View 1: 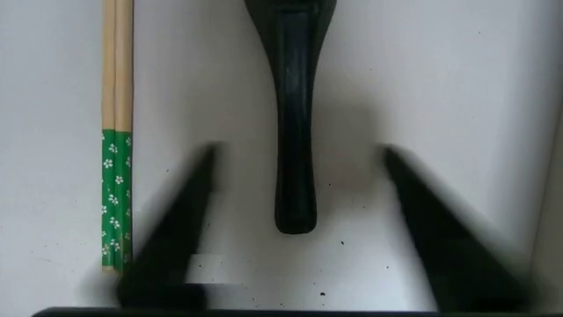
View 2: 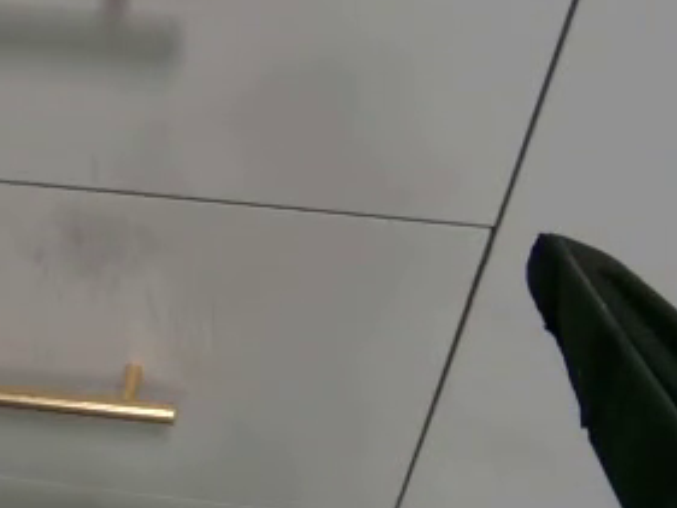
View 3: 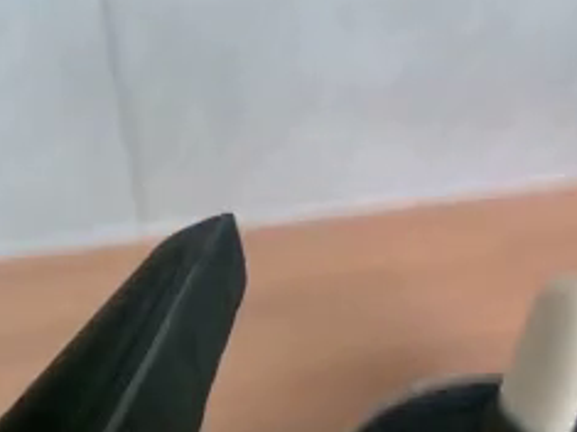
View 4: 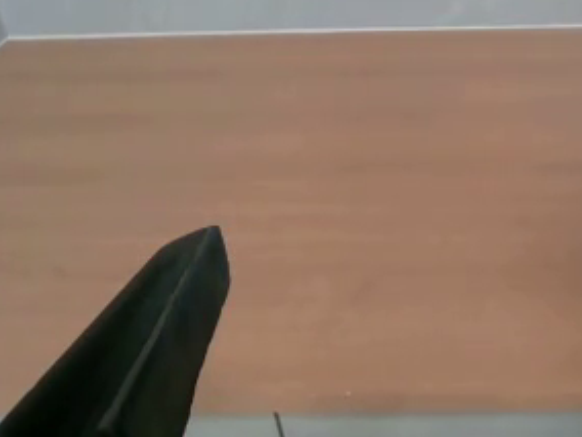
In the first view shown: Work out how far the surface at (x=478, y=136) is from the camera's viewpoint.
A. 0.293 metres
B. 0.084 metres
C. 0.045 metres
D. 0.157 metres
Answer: D
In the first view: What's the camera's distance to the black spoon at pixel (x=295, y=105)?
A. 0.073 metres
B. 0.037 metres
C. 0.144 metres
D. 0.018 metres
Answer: C
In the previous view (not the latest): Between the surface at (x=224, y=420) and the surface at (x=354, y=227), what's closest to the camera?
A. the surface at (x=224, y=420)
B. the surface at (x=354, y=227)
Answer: A
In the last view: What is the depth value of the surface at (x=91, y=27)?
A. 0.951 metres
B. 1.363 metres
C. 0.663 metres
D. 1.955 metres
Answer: A
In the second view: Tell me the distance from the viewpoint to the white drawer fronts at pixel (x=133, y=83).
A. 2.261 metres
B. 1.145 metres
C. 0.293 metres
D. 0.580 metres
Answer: C
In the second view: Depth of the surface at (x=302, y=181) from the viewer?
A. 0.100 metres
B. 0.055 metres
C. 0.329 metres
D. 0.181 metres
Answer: C
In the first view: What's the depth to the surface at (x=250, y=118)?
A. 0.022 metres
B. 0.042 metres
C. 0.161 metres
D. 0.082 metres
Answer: C
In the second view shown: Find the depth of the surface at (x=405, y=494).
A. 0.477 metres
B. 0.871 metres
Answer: A
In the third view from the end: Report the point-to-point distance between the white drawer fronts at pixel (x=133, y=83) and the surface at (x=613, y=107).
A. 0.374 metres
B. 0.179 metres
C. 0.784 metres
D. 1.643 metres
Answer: B
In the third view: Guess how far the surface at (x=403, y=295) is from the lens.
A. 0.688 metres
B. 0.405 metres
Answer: A
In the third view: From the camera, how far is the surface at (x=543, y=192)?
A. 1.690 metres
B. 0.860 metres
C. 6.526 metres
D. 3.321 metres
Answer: B
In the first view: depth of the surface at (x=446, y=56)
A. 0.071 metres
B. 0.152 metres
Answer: B
